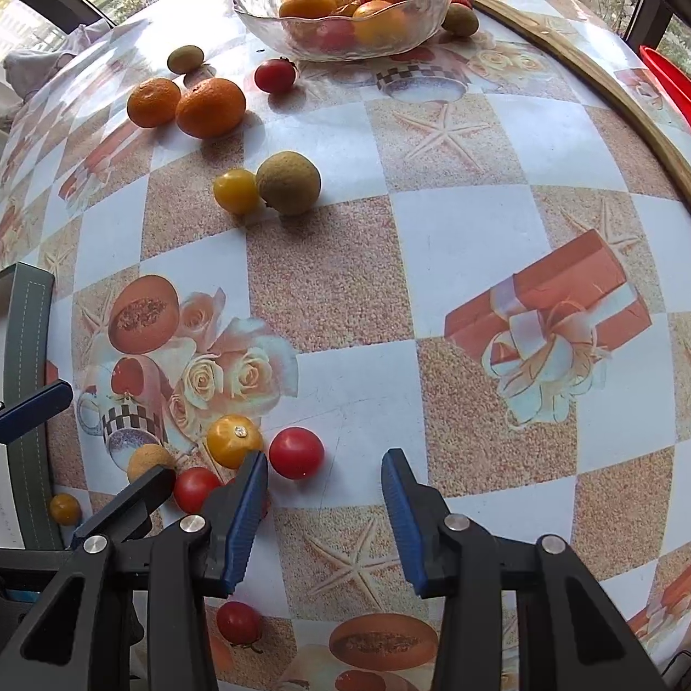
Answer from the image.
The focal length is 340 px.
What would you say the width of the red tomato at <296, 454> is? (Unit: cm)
Just about 2.0 centimetres.
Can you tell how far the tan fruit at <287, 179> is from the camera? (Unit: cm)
I'd say 11.6 centimetres.
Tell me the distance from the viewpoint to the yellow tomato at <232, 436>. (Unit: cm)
Roughly 12.4 centimetres.
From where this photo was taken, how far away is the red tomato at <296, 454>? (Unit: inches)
4.7 inches or so.
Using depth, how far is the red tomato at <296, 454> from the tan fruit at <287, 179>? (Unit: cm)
Around 10.5 centimetres.
